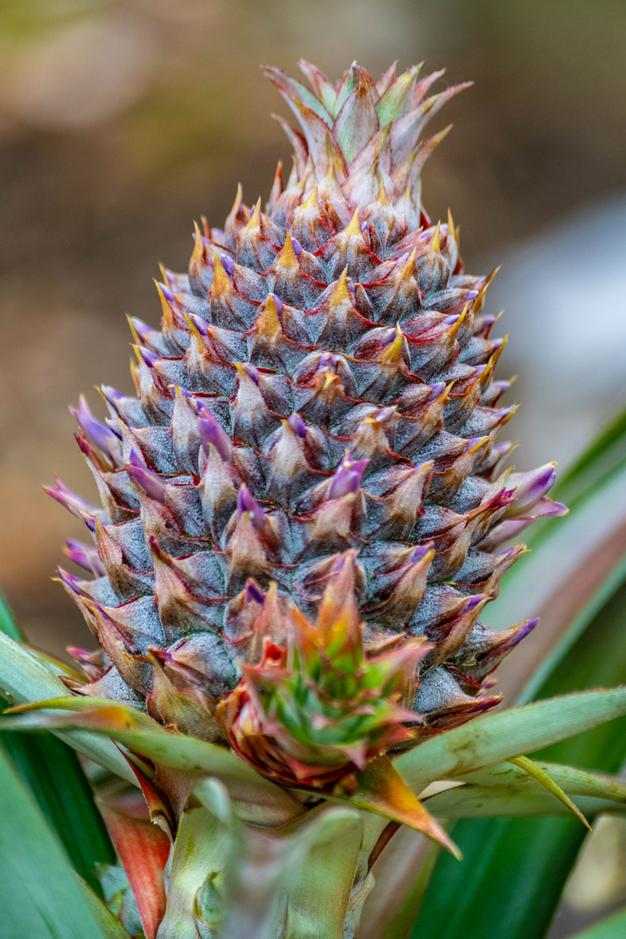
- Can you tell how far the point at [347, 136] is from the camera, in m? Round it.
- around 0.21 meters
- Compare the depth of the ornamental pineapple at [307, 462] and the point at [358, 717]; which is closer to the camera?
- the point at [358, 717]
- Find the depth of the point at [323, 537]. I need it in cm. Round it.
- around 17 centimeters
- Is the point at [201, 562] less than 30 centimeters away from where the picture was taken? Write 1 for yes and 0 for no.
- 1
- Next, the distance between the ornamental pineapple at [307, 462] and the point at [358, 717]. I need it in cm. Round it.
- around 5 centimeters
